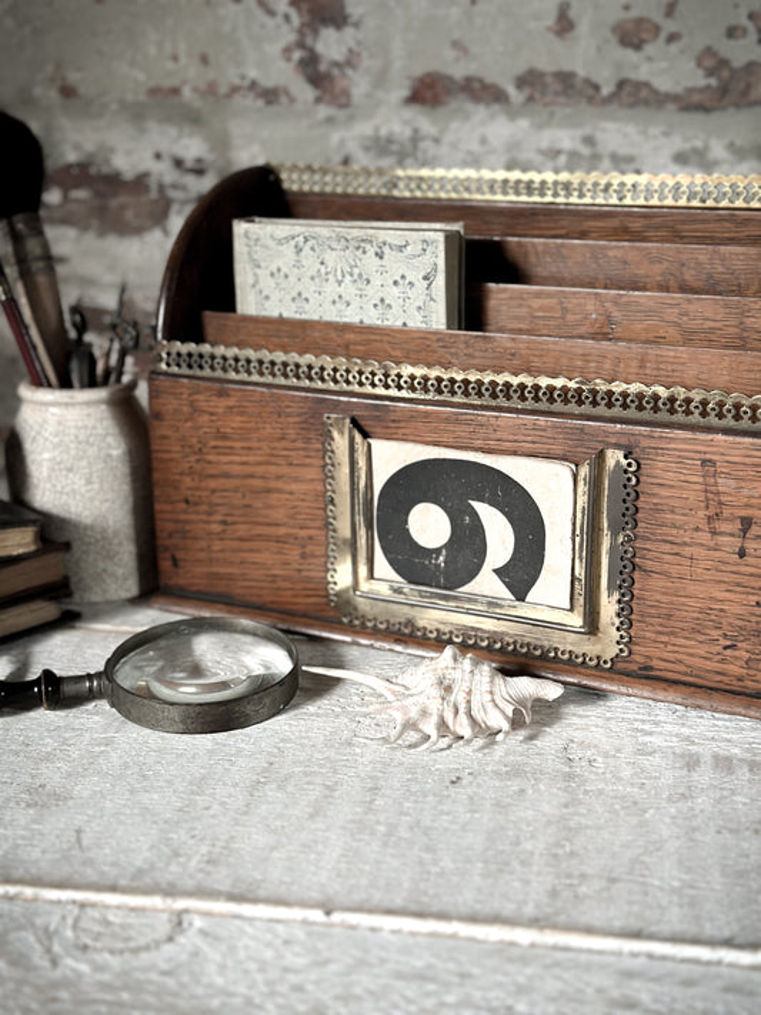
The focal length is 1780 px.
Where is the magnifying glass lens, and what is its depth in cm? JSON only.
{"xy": [202, 667], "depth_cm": 76.3}
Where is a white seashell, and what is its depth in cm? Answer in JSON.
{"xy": [454, 697], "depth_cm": 73.4}
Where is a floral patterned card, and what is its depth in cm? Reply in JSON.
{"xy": [350, 271], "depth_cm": 79.8}
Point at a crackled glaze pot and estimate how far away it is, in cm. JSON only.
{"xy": [89, 484], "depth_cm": 85.4}
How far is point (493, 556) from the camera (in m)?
0.766
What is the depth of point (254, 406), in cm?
81.0
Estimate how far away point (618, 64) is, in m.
0.912
